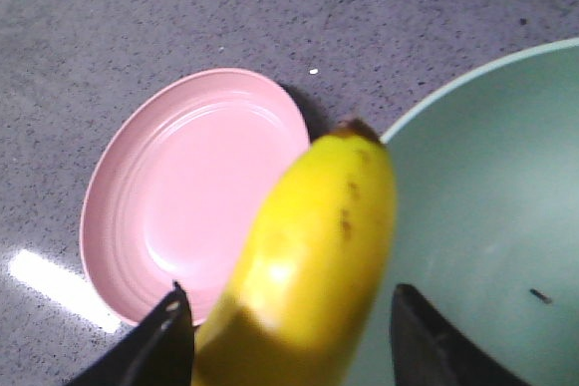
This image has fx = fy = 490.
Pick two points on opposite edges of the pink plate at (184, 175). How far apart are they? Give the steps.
Physical size ≈ 19.3 cm
Opposite edges: (111, 307), (252, 72)
Apparent size = sqrt((252 - 111)^2 + (307 - 72)^2) = 274 px
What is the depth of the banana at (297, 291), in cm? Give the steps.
Physical size ≈ 3.4 cm
Opposite edges: (237, 264), (364, 322)
Apparent size = sqrt((364 - 237)^2 + (322 - 264)^2) = 140 px
Distance = focal length * physical size / apparent size = 490 * 3.4 / 140 = 11.9 cm
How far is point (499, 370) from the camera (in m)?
0.077
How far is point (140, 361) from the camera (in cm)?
8.3
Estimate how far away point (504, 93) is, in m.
0.204
